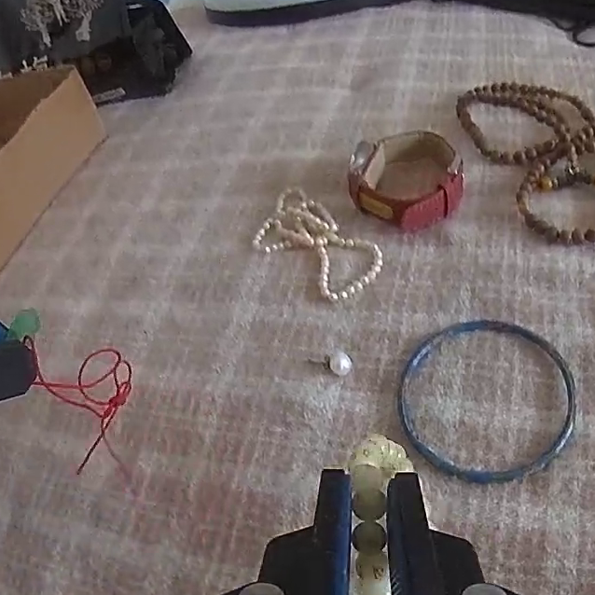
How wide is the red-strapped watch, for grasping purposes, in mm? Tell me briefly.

Close to 57 millimeters.

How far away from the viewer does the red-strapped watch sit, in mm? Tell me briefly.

I'd estimate 272 millimeters.

